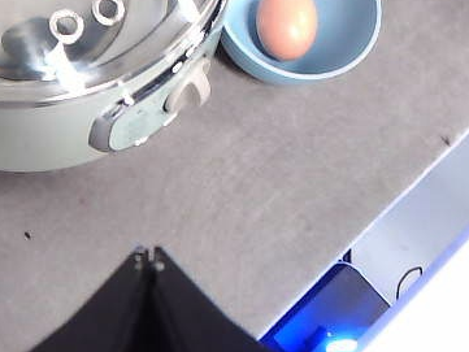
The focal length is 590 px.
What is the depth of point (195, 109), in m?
0.433
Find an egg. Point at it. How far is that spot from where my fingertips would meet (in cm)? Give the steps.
Where the fingertips would meet: at (148, 266), depth ≈ 13.3 cm
Egg: at (287, 13), depth ≈ 42.4 cm
Ahead = object depth - fingertip depth = 42.4 - 13.3 = 29.1 cm
Right of the fingertips ≈ 10.0 cm
Down from the fingertips ≈ -12.3 cm
Distance = √(ahead² + right² + down²) = √(29.1² + 10.0² + (-12.3)²) = 33.1 cm
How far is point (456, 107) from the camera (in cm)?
45.5
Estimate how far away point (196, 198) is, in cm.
41.6
